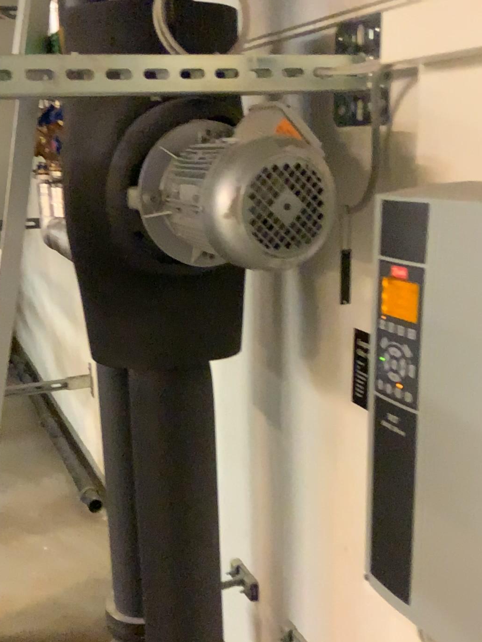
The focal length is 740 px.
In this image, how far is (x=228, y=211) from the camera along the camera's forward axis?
82 centimetres

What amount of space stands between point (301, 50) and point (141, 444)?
714mm

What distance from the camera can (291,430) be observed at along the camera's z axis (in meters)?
1.49

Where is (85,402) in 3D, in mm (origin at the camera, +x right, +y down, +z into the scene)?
(-733, 386, 3453)

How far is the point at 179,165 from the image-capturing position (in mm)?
961

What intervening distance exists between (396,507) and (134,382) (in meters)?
0.60

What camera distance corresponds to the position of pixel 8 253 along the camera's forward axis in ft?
6.69

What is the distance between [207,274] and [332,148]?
0.29 meters

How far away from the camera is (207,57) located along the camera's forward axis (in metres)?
1.03

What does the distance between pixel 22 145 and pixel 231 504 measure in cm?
102

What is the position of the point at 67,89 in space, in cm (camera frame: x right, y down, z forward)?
(-22, -29, 93)

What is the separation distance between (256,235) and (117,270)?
1.18 feet

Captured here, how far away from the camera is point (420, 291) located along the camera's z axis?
64cm

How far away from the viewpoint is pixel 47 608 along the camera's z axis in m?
2.51

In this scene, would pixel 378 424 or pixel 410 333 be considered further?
pixel 378 424

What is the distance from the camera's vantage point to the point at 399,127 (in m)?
1.05

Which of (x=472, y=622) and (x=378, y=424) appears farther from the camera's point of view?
(x=378, y=424)

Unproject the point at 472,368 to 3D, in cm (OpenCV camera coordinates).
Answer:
(19, 4, 61)

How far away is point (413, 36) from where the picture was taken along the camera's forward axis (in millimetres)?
825

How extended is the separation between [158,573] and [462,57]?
101cm
